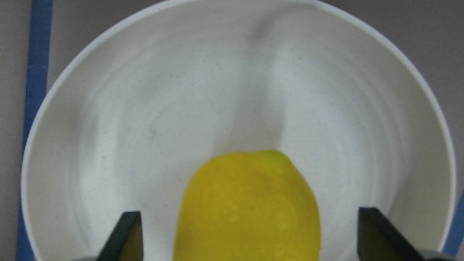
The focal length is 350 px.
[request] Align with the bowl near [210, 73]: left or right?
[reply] left
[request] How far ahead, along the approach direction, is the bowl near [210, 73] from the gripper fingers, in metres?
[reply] 0.017 metres
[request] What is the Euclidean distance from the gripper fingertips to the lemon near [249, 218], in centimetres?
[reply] 3.3 centimetres
